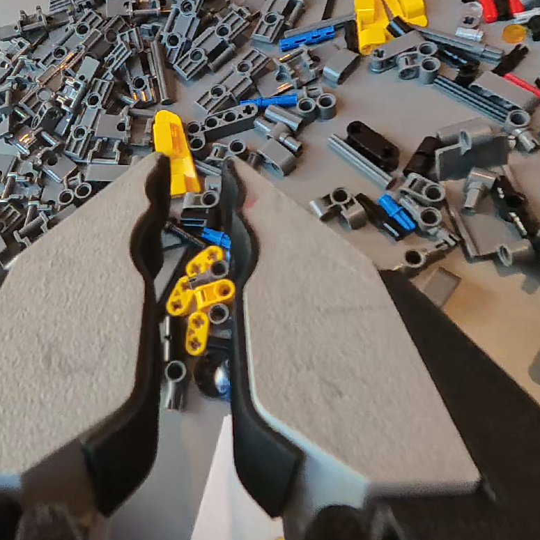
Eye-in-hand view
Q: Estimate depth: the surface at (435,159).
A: 204 millimeters
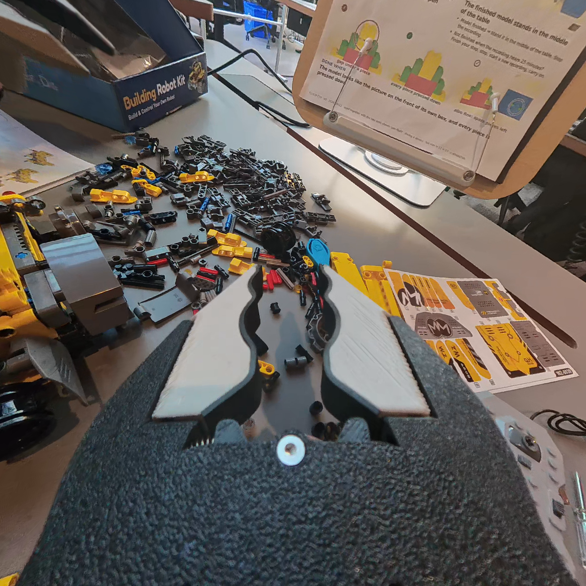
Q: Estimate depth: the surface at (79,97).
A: 305 millimeters
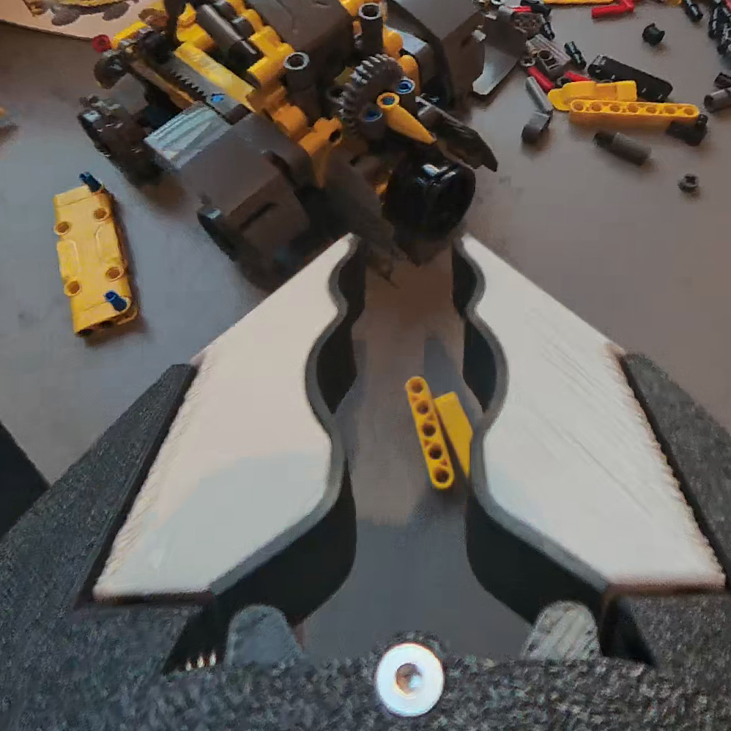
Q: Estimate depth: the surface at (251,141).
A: 201 millimeters
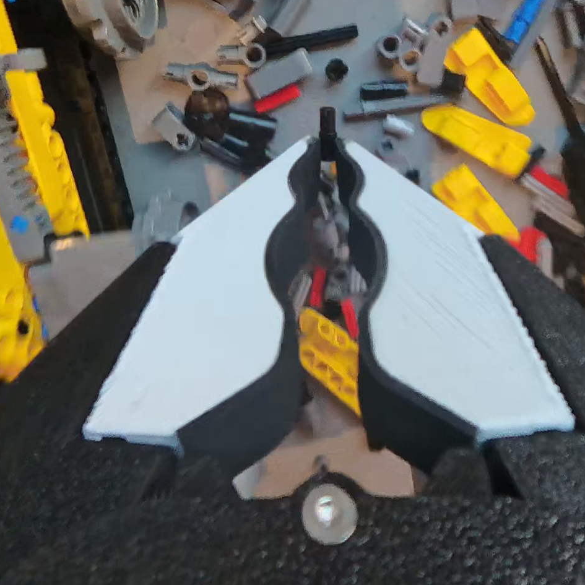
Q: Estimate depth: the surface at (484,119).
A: 160 millimeters
